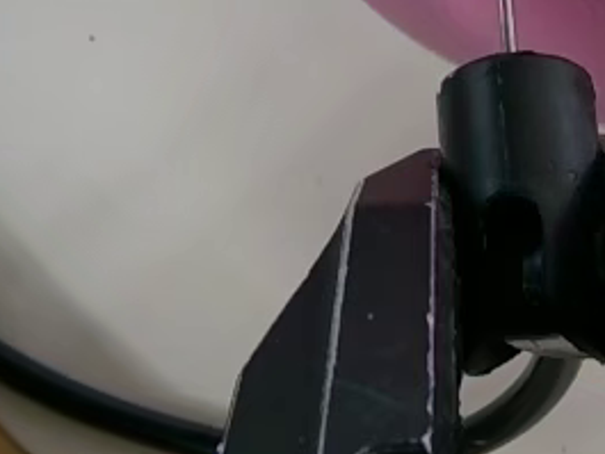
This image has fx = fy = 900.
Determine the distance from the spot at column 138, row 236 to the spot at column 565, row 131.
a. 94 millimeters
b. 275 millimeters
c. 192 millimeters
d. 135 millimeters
d
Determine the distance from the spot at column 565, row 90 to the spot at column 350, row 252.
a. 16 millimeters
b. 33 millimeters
b
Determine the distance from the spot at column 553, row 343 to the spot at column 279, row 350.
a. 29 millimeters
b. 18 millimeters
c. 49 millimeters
a
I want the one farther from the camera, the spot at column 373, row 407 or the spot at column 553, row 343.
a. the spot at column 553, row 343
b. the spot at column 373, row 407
a
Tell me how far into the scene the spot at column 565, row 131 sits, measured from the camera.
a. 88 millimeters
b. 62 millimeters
a
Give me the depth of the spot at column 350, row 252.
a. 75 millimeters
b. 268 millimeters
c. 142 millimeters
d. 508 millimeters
a
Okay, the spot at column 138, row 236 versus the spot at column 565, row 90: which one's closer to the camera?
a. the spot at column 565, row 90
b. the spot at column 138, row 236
a
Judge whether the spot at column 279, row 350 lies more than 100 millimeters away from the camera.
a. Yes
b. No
b
